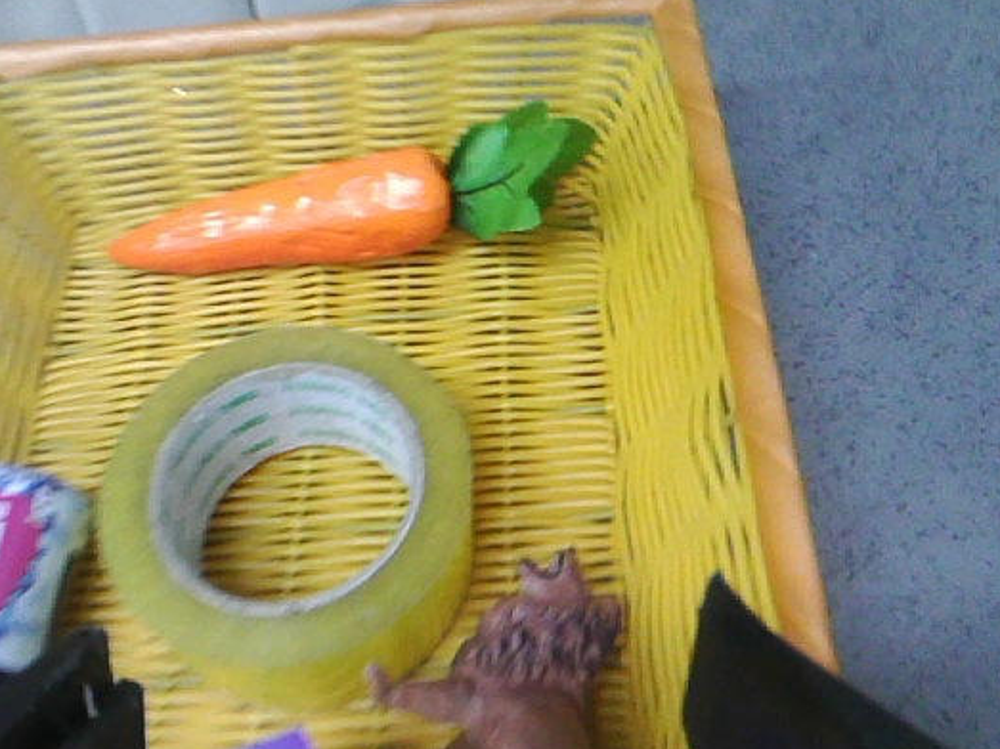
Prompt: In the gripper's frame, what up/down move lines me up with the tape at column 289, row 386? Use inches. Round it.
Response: Down by 1 in

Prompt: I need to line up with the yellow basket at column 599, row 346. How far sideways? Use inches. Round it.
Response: Right by 3 in

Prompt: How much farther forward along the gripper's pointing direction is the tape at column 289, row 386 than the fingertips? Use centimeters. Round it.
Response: 19 cm

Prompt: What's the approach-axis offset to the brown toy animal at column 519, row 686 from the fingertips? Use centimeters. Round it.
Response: 12 cm

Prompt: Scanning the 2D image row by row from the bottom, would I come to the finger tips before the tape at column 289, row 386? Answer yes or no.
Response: Yes

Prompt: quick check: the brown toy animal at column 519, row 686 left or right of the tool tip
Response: Right

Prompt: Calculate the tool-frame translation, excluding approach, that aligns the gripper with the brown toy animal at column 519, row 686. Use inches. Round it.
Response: Right by 1 in / down by 3 in

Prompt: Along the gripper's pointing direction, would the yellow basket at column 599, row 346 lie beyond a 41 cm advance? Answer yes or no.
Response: No

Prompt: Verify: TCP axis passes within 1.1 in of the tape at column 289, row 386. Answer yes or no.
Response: No

